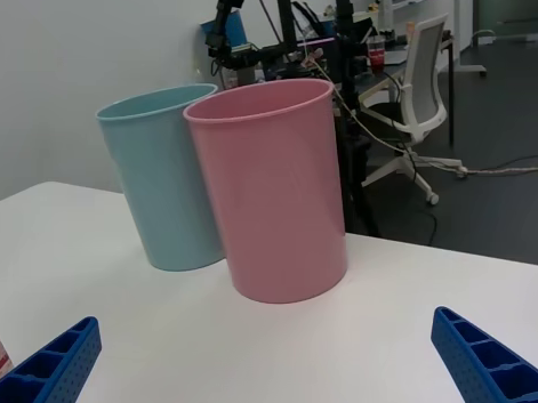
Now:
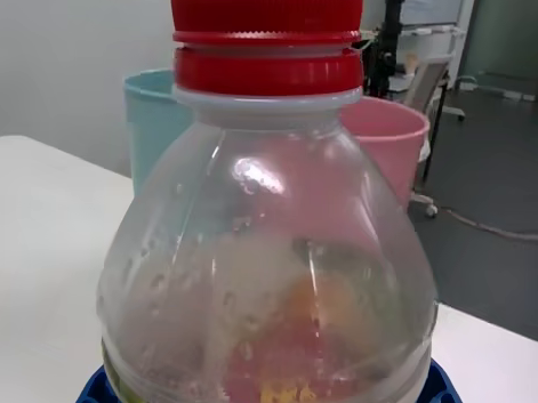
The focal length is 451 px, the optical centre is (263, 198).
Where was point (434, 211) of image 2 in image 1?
[464, 172]
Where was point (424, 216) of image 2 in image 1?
[454, 179]
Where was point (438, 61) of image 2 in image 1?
[431, 24]
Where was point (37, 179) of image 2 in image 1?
[62, 214]
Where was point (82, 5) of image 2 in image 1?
[84, 56]
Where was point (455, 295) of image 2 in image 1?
[496, 248]
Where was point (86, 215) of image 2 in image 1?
[102, 233]
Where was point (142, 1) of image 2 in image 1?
[137, 39]
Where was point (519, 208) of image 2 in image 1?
out of view
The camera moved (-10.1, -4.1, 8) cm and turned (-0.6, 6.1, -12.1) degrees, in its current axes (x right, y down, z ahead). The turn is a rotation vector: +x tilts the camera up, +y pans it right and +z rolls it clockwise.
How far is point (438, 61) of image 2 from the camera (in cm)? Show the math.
Same point in image 1: (431, 24)
Lens distortion: small
Without the rotation = (431, 24) rotated by (0.6, -6.1, 12.1) degrees = (411, 58)
Parallax in x = 411 - 438 = -27 px
Pixels from centre = 411 - 263 = 148 px
Depth = (focal length * move right - pixels from centre * move ahead) / parallax = (451 * (-10.1) - 148 * 8) / (-27) = (-4555.1 - 1184) / (-27) = -5739.1 / (-27) = 212.6 cm
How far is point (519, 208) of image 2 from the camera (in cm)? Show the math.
Same point in image 1: out of view, so can't triangulate
Depth by eye: about 281.1 cm
